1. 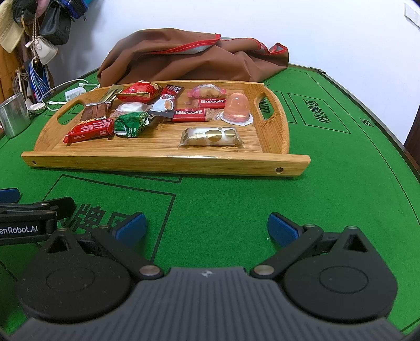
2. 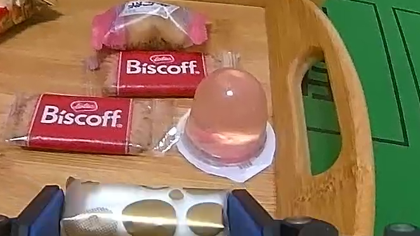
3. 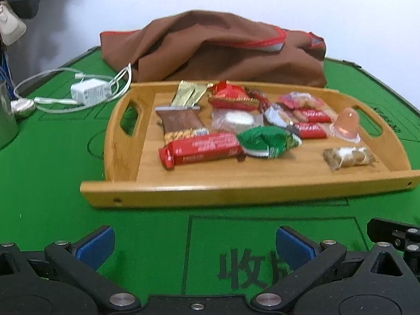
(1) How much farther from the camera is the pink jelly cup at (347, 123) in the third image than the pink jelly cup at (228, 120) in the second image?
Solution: 8.7 cm
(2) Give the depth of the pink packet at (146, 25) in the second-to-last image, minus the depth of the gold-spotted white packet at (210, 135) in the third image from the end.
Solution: 4.8 cm
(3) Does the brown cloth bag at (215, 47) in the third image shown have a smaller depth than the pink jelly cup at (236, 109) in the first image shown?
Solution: no
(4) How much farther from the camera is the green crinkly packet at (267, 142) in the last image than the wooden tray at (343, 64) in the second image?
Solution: 3.2 cm
